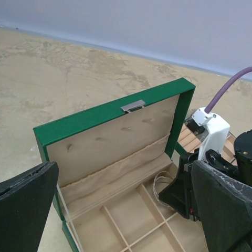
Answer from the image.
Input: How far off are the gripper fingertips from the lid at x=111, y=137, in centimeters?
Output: I'd put it at 17.0 cm.
